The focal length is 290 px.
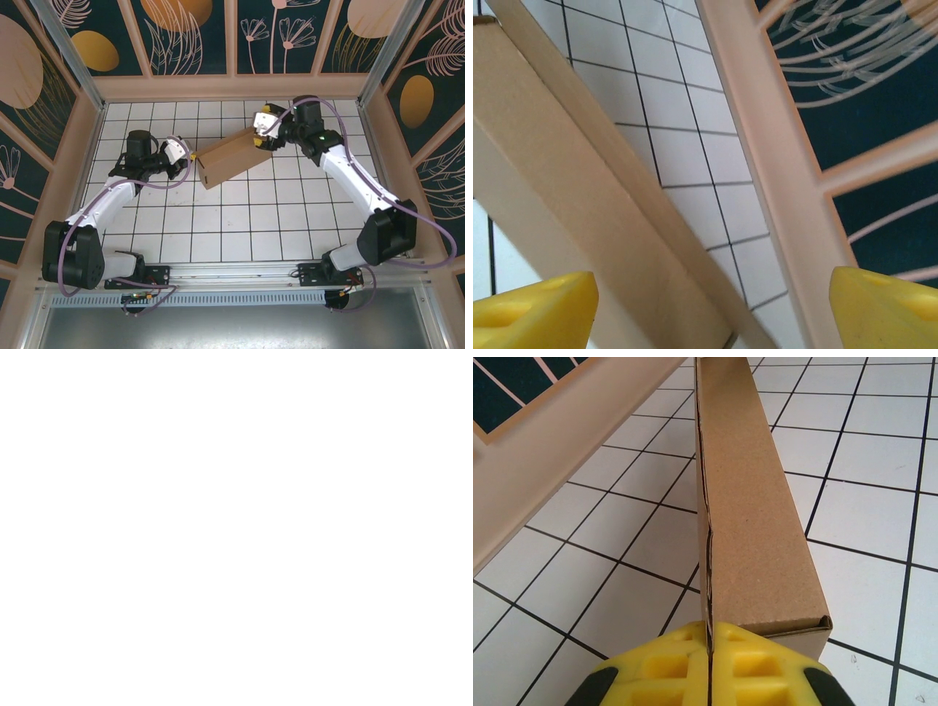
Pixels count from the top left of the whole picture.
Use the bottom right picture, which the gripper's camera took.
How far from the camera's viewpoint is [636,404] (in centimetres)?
61.0

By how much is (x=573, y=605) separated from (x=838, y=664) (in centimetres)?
28.3

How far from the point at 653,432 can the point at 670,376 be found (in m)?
0.221

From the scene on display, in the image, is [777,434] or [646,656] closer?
[646,656]

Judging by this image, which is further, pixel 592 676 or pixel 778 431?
pixel 778 431

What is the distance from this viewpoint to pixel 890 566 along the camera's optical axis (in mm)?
279

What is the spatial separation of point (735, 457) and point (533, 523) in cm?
38.9

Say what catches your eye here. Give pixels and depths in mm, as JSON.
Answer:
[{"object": "box", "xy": [753, 495], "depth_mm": 157}]

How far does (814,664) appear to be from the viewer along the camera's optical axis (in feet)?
0.216

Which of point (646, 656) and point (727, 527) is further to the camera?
point (727, 527)

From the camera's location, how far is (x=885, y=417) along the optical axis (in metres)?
0.410

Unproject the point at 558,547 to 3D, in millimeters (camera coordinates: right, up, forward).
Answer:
(-203, -20, 397)

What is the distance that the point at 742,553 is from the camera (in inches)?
5.29

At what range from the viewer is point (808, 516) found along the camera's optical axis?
13.27 inches

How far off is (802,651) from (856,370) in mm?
550

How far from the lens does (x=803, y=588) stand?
12.1 centimetres

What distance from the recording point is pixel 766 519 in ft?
0.480

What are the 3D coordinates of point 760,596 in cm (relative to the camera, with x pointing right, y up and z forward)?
(2.4, -2.7, 12.0)
